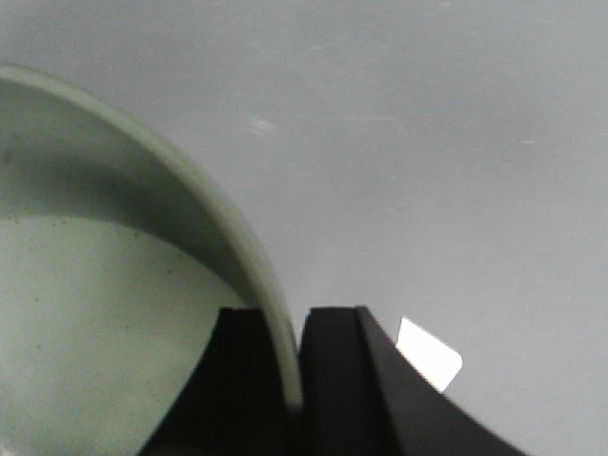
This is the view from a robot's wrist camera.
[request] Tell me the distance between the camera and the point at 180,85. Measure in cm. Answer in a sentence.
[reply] I'd say 18.8 cm.
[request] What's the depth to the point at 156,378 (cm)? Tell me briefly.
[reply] Around 15.1 cm.
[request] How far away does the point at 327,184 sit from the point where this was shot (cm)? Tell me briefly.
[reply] Roughly 18.9 cm from the viewpoint.
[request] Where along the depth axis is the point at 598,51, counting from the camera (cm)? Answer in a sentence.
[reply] The camera is 17.6 cm from the point at 598,51.
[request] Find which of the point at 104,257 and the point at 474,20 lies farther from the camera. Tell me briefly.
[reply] The point at 474,20.
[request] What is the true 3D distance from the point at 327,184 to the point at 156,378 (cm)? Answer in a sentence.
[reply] I get 8.3 cm.
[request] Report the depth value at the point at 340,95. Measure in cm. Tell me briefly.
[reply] 18.4 cm, roughly.
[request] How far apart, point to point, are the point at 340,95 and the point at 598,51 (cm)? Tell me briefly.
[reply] Estimated: 8.2 cm.
